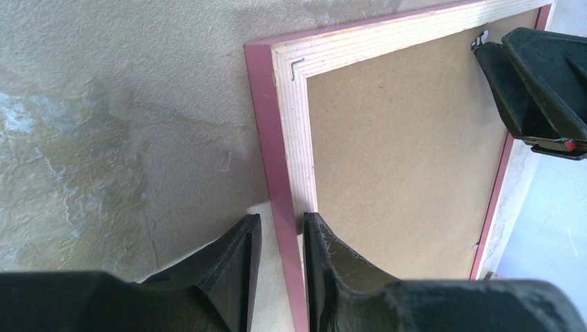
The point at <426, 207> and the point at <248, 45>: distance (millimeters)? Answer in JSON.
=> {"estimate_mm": 240}
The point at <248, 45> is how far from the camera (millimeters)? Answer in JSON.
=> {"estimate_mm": 118}
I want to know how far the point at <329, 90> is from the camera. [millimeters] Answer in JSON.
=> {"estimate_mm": 154}
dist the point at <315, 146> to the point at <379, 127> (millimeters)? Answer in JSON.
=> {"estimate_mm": 57}
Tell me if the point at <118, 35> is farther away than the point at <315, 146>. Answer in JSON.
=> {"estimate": false}
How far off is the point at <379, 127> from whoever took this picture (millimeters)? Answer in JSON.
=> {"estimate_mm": 195}
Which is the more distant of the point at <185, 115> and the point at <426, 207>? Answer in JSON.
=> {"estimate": "point at <426, 207>"}
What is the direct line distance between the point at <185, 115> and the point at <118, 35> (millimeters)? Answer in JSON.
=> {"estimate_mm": 34}
